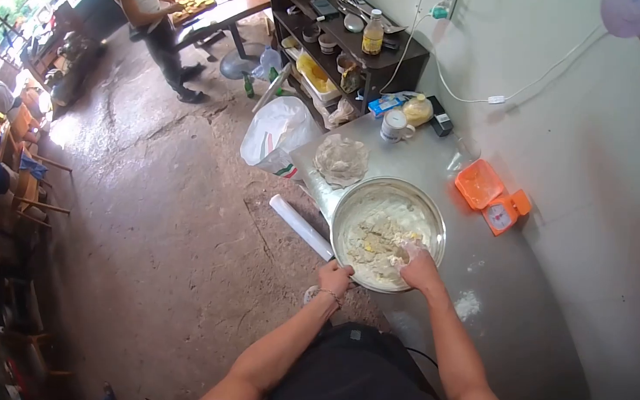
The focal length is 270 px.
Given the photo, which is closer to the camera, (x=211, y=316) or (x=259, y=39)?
(x=211, y=316)

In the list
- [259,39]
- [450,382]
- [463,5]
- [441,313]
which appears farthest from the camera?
[259,39]

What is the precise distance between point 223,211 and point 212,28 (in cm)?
132.5

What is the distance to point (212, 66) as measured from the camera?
2.108 metres

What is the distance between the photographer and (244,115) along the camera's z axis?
6.290 ft

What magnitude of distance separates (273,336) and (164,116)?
2270mm

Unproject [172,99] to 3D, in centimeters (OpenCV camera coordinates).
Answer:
(-142.7, -91.9, 214.3)

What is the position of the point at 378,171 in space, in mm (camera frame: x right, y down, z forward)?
(200, -97, 899)

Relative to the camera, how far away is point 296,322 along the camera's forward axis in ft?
1.632

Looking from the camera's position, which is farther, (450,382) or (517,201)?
(517,201)

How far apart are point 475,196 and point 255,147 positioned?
0.925 metres

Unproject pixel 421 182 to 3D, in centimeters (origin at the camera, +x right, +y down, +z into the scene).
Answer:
(35.7, -5.9, 89.8)

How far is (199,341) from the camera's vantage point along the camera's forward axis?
1.410 m

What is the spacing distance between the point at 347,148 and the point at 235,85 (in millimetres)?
1584

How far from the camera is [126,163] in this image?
1862 millimetres

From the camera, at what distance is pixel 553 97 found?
1.463 feet

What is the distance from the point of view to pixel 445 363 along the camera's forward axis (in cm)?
41.2

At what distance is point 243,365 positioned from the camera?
39.3 cm

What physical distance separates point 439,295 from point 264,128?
976mm

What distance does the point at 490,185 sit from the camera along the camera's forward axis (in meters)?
0.853

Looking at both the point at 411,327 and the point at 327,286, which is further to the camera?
the point at 411,327

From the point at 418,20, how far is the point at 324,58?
52.3 centimetres

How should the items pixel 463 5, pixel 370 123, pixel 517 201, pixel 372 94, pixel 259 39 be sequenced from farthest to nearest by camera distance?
pixel 259 39 → pixel 370 123 → pixel 372 94 → pixel 517 201 → pixel 463 5
